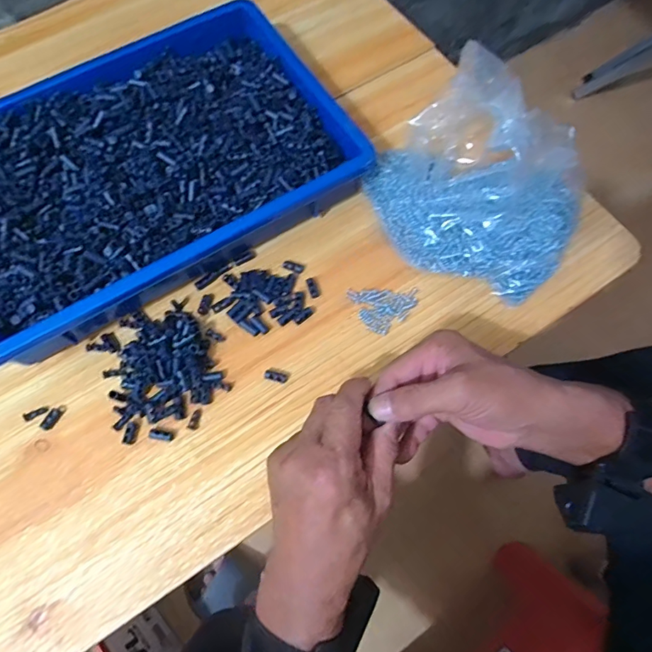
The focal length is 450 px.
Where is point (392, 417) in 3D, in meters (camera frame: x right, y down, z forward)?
(0.044, 0.061, 0.299)

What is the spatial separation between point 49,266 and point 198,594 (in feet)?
2.114

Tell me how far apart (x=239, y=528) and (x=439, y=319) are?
0.240 m

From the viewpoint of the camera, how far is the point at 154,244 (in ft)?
1.239

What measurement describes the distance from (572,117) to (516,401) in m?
1.265

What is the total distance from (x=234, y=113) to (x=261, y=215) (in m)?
0.106

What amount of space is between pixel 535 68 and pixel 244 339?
1315 mm

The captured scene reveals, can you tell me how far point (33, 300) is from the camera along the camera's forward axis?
1.147 feet

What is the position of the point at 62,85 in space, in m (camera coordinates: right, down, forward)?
(-0.252, -0.230, 0.425)

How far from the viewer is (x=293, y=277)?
0.411m

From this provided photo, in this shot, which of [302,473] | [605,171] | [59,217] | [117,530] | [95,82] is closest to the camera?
[302,473]

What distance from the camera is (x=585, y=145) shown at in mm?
1239

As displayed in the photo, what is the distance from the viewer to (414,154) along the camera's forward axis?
415mm

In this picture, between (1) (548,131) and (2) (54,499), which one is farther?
(1) (548,131)

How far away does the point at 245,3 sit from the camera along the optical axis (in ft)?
1.507

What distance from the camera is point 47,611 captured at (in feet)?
1.077

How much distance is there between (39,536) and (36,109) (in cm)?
37.8

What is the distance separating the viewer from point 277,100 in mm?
431

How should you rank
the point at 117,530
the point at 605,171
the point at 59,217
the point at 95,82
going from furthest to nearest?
the point at 605,171, the point at 95,82, the point at 59,217, the point at 117,530

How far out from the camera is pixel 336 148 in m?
0.421

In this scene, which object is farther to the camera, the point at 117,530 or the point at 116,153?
the point at 116,153

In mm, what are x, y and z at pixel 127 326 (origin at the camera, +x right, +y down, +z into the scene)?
(-176, 0, 395)

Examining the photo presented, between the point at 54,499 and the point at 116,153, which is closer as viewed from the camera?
the point at 54,499
